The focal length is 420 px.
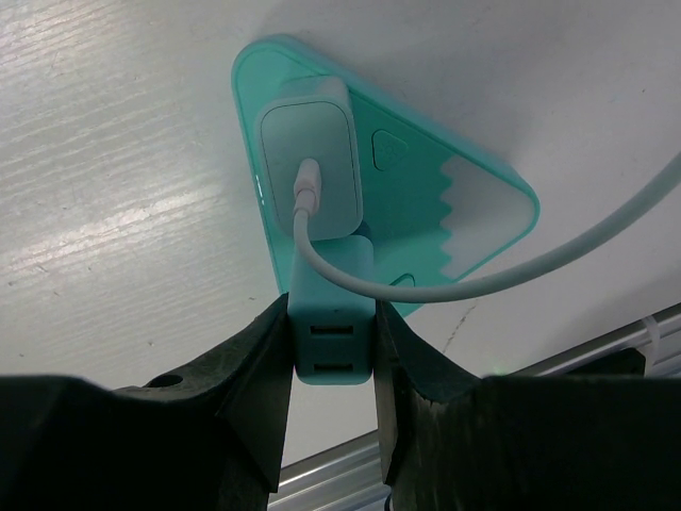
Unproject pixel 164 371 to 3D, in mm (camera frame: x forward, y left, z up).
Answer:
(231, 102, -65)

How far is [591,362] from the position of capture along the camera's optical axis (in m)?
0.31

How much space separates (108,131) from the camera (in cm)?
16.9

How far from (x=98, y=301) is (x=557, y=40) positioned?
25.2cm

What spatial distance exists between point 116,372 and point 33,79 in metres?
0.15

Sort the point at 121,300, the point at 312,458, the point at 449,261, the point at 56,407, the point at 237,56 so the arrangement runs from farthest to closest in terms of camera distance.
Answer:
the point at 312,458
the point at 121,300
the point at 449,261
the point at 237,56
the point at 56,407

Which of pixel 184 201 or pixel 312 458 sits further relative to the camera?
pixel 312 458

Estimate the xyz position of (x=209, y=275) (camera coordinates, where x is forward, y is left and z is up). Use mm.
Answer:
(209, 70, -11)

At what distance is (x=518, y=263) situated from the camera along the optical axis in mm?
253

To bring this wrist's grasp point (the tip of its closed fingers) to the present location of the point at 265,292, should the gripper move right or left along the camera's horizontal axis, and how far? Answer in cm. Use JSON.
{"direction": "left", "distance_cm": 3.9}

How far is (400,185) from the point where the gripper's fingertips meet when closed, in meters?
0.05

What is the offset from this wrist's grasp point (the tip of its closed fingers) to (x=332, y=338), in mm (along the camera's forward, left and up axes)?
(-26, 0, -6)

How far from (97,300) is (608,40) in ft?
0.91

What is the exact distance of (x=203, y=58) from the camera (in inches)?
6.46

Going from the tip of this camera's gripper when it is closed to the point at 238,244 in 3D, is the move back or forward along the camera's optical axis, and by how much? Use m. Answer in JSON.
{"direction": "forward", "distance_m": 0.056}

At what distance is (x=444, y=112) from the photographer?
19.7cm

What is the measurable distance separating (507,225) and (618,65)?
0.365 ft

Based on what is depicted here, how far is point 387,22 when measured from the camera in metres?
0.17

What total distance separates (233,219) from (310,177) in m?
0.10

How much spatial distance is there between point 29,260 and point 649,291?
0.37m

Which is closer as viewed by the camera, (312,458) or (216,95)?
(216,95)

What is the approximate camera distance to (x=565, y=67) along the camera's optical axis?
0.20 meters

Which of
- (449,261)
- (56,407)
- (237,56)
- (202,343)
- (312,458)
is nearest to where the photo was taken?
(56,407)

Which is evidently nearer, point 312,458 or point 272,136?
point 272,136

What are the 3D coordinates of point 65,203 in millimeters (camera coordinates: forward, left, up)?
(178, 122, 21)

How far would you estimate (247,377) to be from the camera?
0.08 m

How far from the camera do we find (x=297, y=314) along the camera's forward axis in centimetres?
12.1
